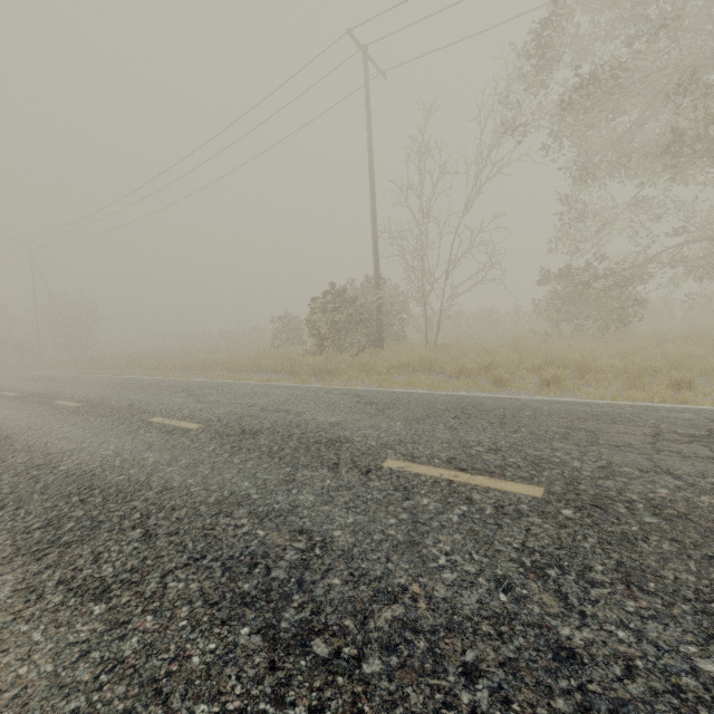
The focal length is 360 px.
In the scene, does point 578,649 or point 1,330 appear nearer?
point 578,649

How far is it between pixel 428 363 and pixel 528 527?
26.5 feet

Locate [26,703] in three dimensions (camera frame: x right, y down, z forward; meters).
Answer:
(-1.55, 1.62, 1.67)

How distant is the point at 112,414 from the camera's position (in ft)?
23.9

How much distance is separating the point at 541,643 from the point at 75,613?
2.64m

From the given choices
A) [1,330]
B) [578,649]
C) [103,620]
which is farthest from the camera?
[1,330]

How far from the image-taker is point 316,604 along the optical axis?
204 centimetres

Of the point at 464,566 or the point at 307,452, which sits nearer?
the point at 464,566

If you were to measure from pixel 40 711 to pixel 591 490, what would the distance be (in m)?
3.62

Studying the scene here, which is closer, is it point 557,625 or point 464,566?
point 557,625

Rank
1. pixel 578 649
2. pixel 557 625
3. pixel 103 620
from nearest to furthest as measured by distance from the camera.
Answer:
pixel 578 649
pixel 557 625
pixel 103 620

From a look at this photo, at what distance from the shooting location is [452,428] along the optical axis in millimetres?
4680

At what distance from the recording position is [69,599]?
7.51ft

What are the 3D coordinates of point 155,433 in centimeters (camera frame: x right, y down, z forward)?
(-319, 121, 566)

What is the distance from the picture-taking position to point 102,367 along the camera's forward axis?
20.5 meters

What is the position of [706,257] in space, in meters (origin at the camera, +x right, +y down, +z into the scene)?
(11.47, -3.28, 11.71)

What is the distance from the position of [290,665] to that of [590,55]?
16.6 m

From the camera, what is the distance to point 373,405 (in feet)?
20.8

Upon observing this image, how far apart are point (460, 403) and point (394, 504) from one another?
347cm

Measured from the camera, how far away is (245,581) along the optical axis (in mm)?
2270

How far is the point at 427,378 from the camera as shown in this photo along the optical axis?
955 cm

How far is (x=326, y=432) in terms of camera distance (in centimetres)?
496
